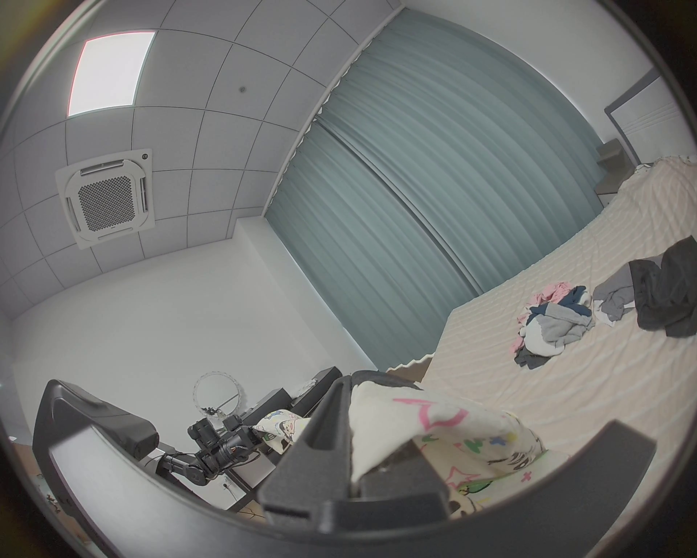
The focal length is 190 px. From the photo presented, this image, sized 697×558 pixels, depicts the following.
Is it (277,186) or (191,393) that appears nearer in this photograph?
(191,393)

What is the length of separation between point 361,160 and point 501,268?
1597 millimetres

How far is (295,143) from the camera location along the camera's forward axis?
1.946 meters

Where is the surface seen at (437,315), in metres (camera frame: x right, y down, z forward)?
(0.877, 0.350, 1.719)

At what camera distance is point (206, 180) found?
1.570 meters

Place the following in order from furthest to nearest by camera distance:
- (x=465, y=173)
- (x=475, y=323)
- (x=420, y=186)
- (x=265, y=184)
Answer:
(x=265, y=184)
(x=420, y=186)
(x=465, y=173)
(x=475, y=323)

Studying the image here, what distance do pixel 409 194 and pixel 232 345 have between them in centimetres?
238.8

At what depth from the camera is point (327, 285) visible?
7.864ft

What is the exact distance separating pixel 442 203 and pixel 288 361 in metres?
2.332

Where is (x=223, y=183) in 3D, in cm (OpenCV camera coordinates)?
(-143.6, -109.7, 177.0)

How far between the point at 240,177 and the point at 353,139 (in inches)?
54.13

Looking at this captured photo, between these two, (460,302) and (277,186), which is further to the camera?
(277,186)

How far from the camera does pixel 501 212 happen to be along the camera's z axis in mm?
1154

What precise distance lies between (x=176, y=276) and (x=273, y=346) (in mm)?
1524

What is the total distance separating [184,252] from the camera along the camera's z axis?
2.033 meters

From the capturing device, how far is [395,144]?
4.666 feet

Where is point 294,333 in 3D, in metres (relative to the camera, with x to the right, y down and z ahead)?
(-0.690, 0.701, 2.329)

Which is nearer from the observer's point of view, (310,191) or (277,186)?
(310,191)

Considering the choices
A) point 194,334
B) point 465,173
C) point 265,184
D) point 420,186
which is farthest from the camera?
point 265,184

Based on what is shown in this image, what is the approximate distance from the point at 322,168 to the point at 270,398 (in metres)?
2.434

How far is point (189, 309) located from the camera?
1751mm

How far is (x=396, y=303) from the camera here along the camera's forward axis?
1940mm

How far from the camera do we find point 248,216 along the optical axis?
8.303 ft
